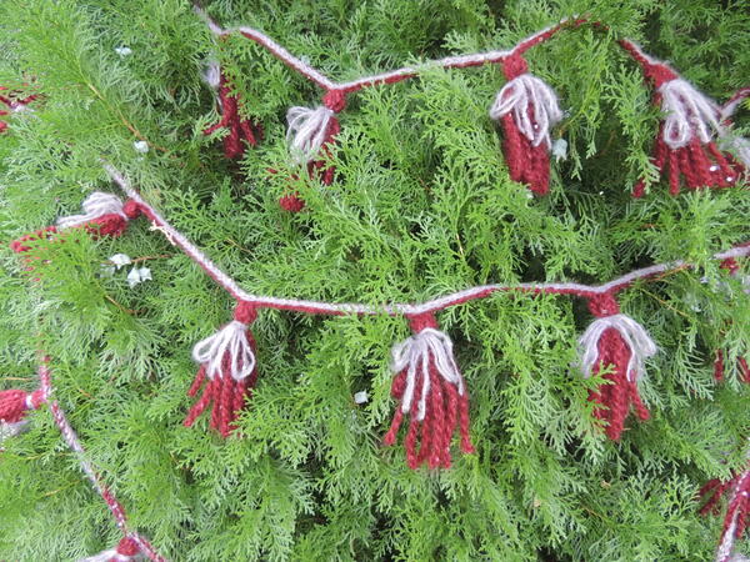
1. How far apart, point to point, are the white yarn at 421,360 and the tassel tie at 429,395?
0.9 inches
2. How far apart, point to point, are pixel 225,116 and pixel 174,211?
3.1 inches
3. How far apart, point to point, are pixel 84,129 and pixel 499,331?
12.3 inches
